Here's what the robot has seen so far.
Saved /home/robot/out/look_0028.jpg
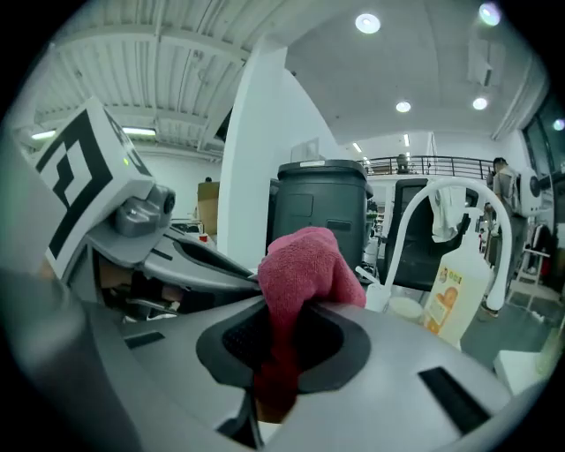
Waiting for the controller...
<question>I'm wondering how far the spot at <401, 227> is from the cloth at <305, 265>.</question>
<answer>About 10.7 inches.</answer>
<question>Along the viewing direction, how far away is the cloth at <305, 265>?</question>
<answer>About 3.3 inches.</answer>
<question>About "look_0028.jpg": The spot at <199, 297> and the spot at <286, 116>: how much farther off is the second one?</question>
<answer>About 70.8 inches.</answer>
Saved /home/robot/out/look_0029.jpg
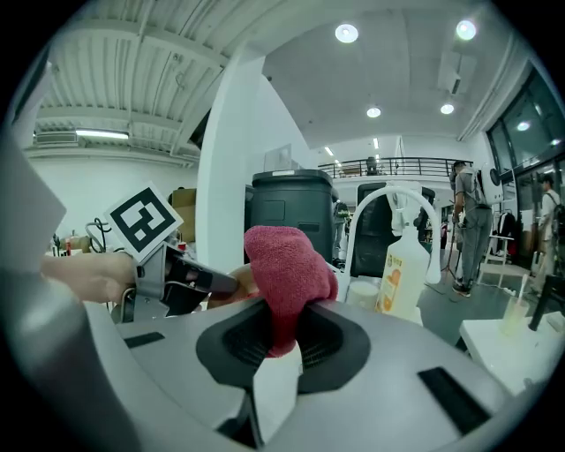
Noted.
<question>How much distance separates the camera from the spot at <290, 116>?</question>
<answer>About 105.3 inches.</answer>
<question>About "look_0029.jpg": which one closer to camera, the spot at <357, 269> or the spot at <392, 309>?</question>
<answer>The spot at <392, 309>.</answer>
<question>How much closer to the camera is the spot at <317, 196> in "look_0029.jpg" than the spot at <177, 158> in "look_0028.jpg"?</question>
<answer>79.8 inches.</answer>
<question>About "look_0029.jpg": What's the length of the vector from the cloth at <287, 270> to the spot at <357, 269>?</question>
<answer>About 35.7 inches.</answer>
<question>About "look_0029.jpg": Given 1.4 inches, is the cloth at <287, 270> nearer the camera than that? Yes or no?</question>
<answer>No.</answer>
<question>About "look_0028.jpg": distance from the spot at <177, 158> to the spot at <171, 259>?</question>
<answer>About 170.5 inches.</answer>
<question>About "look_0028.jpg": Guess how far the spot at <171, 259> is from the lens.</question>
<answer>About 2.7 inches.</answer>
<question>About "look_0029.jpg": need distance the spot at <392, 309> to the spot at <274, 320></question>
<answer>About 12.7 inches.</answer>
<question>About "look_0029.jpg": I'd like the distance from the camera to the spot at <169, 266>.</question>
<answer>About 4.7 inches.</answer>
